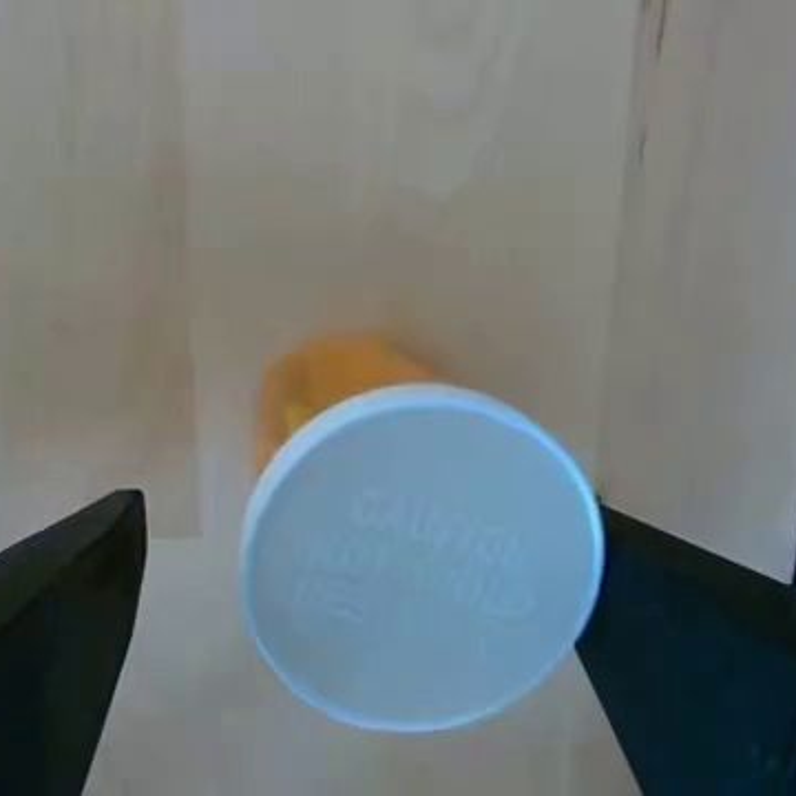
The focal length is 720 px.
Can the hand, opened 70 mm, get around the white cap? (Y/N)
Y

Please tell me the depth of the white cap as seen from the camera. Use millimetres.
82

